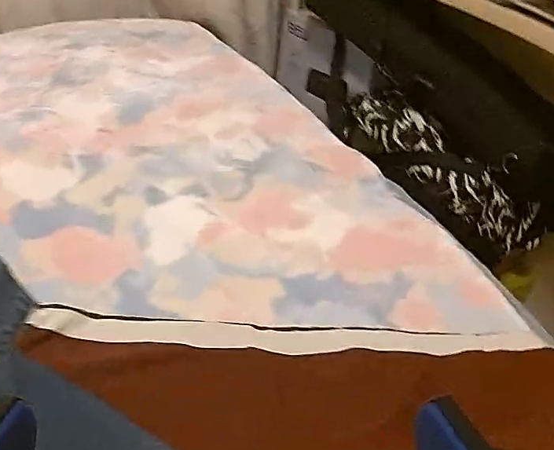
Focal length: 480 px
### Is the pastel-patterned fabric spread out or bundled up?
Spread out flat

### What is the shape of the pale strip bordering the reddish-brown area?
Long, narrow band

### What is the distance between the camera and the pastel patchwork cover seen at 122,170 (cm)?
69.6

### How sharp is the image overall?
Somewhat soft and blurry

